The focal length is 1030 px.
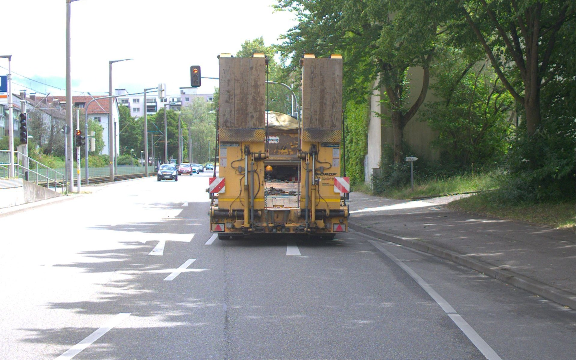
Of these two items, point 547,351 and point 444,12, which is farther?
point 444,12

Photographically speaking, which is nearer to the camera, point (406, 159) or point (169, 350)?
point (169, 350)

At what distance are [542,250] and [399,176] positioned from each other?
2395 centimetres

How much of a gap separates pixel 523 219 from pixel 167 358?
54.5 ft

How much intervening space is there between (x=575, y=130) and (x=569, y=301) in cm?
1572

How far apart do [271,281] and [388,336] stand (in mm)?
4425

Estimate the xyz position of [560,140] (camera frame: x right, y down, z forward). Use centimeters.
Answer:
(683, -89, 2553)

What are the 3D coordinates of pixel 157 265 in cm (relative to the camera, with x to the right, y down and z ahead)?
(-197, 135, 1571)

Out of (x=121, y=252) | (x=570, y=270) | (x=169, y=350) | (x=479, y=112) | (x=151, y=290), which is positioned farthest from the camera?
(x=479, y=112)

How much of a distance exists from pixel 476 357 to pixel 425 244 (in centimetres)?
1040

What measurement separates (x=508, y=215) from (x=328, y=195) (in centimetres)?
801

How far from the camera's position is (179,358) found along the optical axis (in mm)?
8188

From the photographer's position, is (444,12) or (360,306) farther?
(444,12)

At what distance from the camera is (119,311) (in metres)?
11.0

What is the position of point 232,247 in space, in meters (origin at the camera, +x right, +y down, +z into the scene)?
(-0.99, 1.31, 19.11)

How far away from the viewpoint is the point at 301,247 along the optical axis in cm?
1915

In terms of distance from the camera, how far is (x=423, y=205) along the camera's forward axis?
32.4 metres

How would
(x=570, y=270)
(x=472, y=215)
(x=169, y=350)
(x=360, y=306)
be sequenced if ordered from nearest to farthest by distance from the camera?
1. (x=169, y=350)
2. (x=360, y=306)
3. (x=570, y=270)
4. (x=472, y=215)

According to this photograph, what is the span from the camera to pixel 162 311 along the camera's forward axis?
35.9 feet

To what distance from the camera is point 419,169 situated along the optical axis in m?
39.9

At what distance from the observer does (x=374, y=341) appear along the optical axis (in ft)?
29.9

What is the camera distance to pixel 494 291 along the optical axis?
12799 millimetres

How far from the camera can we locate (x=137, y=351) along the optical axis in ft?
28.0
